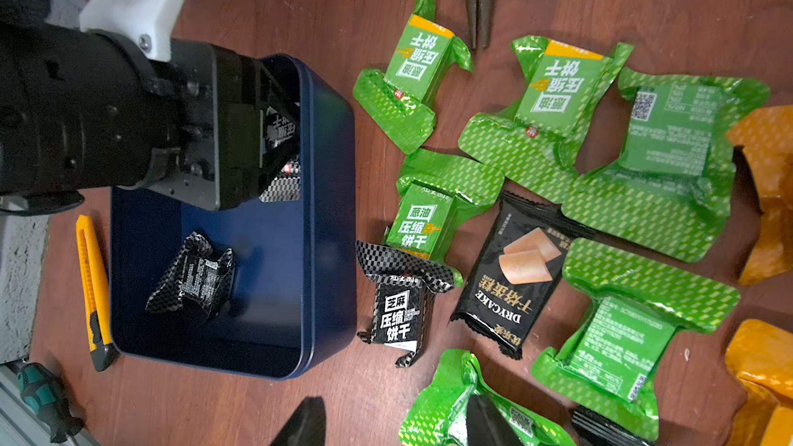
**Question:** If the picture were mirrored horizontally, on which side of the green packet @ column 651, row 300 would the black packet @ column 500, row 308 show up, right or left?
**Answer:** right

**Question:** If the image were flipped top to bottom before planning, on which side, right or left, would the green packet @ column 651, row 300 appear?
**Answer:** right

